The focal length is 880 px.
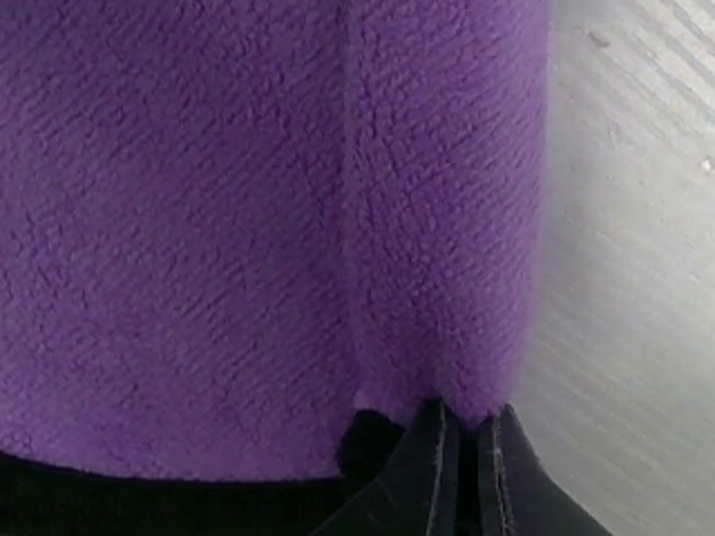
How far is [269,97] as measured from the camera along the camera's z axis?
0.151m

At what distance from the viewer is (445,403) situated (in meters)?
0.140

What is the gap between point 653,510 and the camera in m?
0.157

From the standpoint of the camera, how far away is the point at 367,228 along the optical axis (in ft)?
0.465

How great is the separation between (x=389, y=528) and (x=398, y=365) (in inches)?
2.17

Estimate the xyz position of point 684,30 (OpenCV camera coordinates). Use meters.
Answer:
(0.055, -0.040, 0.144)

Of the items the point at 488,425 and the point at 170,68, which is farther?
the point at 170,68

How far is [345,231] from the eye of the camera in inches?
5.88

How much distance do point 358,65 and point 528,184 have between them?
0.032m

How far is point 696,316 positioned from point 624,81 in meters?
0.043

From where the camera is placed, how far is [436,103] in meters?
0.133

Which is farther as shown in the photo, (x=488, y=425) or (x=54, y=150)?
(x=54, y=150)

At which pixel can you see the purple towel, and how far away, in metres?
(126, 106), 0.156 metres

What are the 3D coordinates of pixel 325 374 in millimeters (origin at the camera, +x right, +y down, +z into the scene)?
(-5, 19, 156)

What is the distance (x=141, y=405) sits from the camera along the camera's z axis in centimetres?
16.4

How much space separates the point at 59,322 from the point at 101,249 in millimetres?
16

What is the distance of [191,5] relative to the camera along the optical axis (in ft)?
0.494
